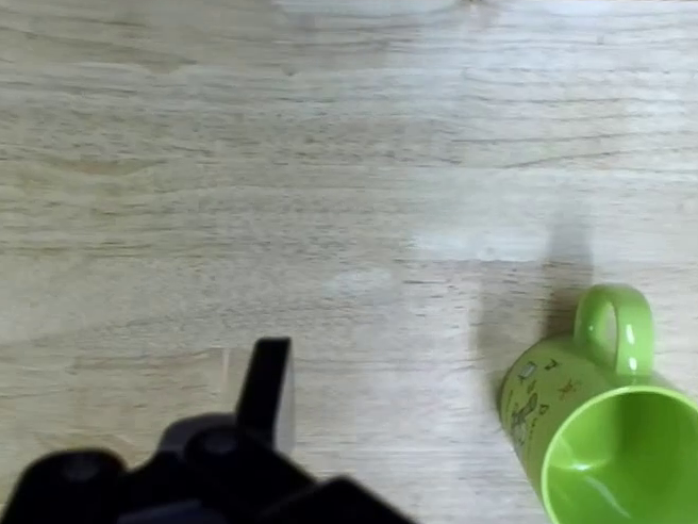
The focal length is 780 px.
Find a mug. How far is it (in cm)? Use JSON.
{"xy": [624, 461], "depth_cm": 42.1}
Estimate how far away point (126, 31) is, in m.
0.40
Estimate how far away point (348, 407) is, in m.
0.44
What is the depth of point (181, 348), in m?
0.43
